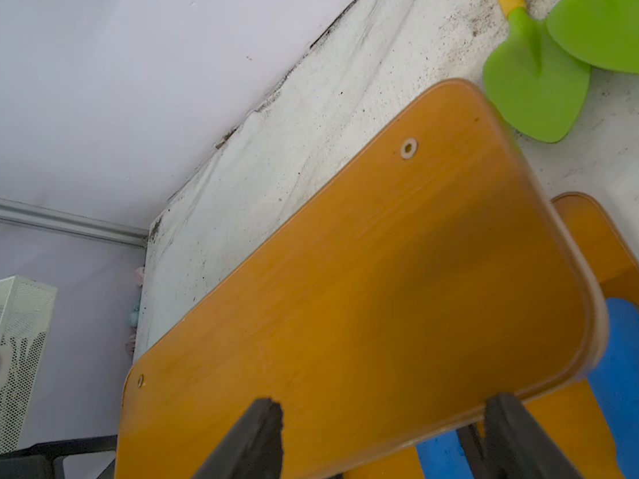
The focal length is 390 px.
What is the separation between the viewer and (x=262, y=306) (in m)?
0.188

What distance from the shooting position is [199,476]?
0.078 metres

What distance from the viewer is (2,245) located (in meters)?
0.785

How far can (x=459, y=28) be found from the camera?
0.307 metres

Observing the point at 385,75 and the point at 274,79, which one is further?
the point at 274,79

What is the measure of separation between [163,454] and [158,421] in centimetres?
1.8

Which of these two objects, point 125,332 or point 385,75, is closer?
point 385,75

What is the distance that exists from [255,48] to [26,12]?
9.47 inches

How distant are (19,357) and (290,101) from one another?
500mm

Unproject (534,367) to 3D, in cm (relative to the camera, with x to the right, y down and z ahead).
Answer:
(5.4, 3.0, 9.2)

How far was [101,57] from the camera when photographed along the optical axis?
0.509 metres

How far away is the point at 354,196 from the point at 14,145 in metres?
0.695

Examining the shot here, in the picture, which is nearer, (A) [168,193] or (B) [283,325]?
(B) [283,325]

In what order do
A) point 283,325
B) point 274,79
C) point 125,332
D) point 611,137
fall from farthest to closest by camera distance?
point 125,332
point 274,79
point 611,137
point 283,325

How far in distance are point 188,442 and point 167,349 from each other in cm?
5.7

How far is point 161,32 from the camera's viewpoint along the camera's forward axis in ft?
1.567

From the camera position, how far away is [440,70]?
315 mm

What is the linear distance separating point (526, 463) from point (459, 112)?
0.092 m

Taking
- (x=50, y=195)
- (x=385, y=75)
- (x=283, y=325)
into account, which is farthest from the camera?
(x=50, y=195)

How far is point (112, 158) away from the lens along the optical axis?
2.259ft

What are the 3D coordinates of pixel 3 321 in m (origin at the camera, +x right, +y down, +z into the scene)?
(-0.421, 0.098, 0.614)

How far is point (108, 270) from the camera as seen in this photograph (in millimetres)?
877

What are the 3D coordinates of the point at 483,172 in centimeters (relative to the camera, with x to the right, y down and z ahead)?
(5.0, -1.9, 10.9)
